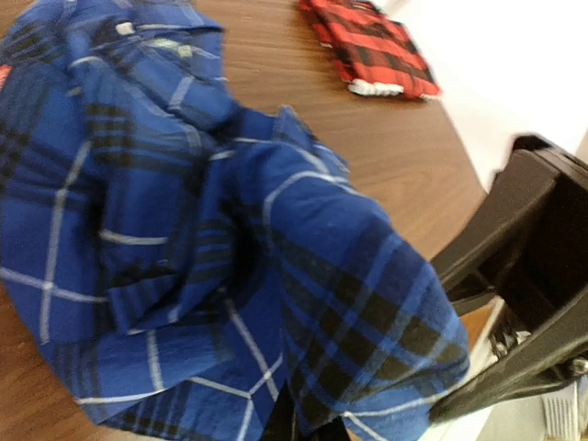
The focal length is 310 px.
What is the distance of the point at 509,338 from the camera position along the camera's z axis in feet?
1.537

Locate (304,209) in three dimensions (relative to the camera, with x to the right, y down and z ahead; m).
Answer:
(0.001, -0.006, 0.095)

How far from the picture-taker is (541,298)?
102 millimetres

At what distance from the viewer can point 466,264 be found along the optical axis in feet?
0.271

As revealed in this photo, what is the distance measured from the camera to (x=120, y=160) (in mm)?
131

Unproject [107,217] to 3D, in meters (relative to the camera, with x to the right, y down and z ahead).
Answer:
(-0.099, -0.006, 0.136)

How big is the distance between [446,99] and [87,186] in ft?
2.484

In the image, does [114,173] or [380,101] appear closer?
[114,173]

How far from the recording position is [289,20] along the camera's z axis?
1.250ft

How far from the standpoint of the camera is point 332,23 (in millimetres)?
378

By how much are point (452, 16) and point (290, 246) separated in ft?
2.587

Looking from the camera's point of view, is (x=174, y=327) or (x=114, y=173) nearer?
(x=114, y=173)

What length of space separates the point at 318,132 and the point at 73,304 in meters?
0.290

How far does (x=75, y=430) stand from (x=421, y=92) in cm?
61.9

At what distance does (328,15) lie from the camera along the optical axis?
0.381m

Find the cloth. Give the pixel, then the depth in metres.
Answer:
(184,230), 0.163 metres

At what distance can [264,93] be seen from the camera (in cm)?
30.8

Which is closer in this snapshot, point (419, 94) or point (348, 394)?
point (348, 394)
